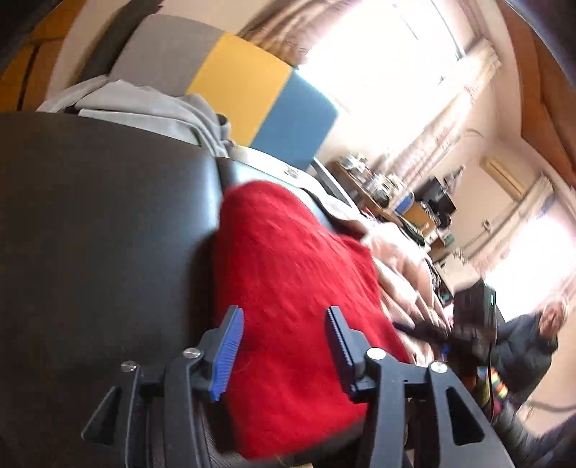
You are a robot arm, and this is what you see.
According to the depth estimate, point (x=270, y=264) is 18.8cm from the camera.
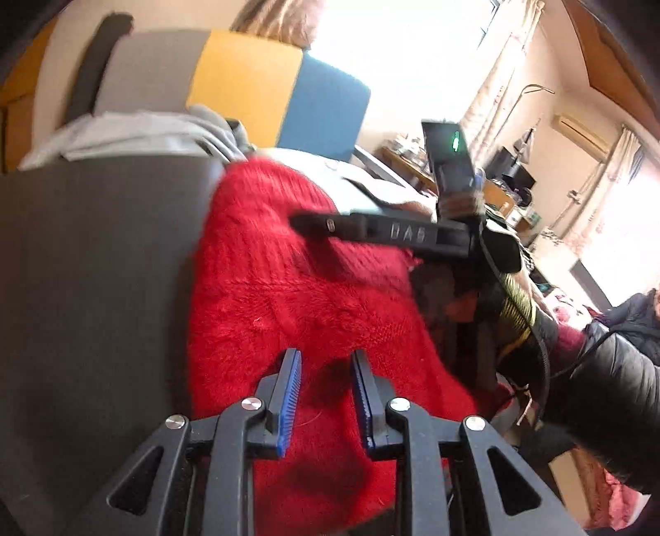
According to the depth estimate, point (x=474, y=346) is 17.2cm from the camera.
